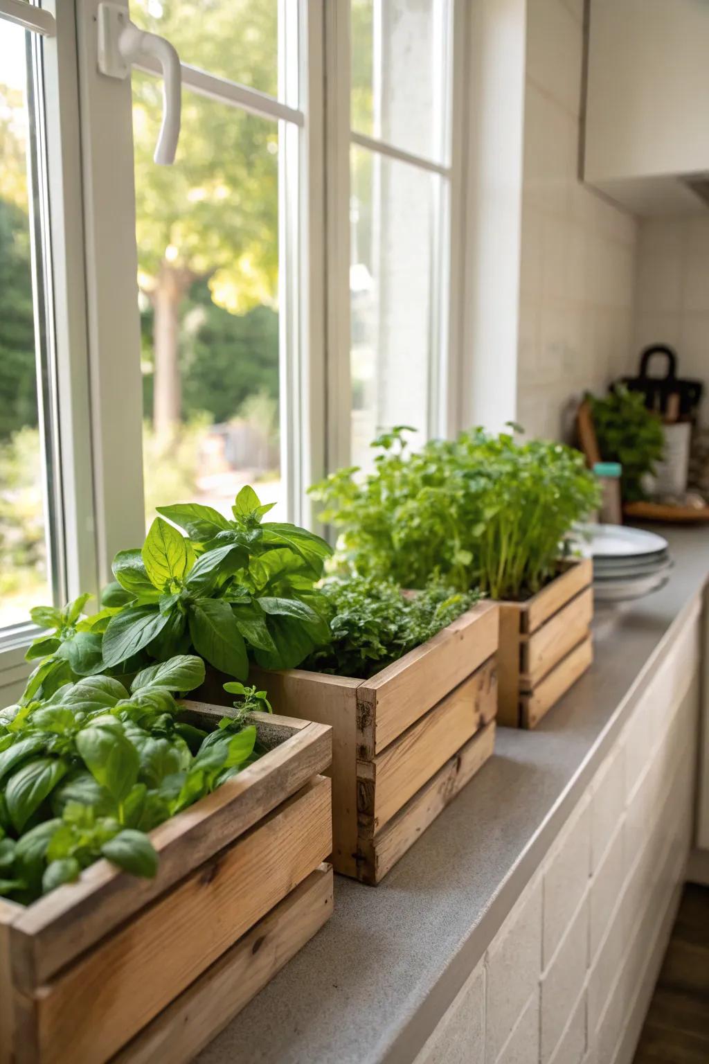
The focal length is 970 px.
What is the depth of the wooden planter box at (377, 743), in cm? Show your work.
Edges: (259, 687), (499, 609)
Real size ≈ 23.3 cm
Size in pixels = √((499 − 259)² + (687 − 609)²) = 252 px
Distance from the camera = focal length × real size ÷ size in pixels = 970 × 23.3 ÷ 252 = 89.7 cm
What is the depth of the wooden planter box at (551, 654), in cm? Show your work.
Edges: (588, 558), (499, 725)
Real size ≈ 25.1 cm
Size in pixels = √((588 − 499)² + (725 − 558)²) = 189 px
Distance from the camera = focal length × real size ÷ size in pixels = 970 × 25.1 ÷ 189 = 128.8 cm
